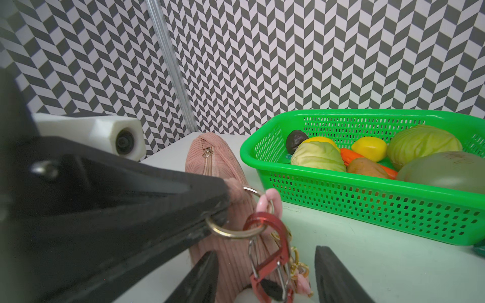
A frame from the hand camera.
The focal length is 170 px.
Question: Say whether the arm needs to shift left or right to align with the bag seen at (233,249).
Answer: For the bag seen at (233,249), it's left.

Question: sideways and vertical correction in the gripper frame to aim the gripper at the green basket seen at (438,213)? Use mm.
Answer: The gripper should go 209 mm to the right and 53 mm down.

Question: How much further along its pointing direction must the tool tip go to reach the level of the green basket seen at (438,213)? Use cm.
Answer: I'd say 8 cm.

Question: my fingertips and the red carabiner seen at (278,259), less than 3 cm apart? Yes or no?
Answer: Yes

